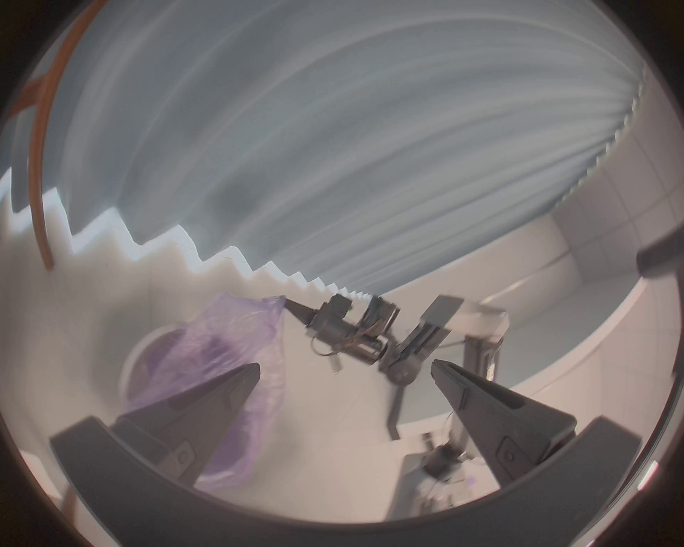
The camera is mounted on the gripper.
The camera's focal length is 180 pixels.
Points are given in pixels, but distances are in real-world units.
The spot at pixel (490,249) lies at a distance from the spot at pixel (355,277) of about 1805 mm.
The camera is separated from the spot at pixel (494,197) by 759 mm.
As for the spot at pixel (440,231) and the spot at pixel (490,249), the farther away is the spot at pixel (490,249).
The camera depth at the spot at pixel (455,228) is 1012 mm.
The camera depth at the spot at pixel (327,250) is 810 mm.
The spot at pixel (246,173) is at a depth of 363 mm.
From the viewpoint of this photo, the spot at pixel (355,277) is 1283 mm away.
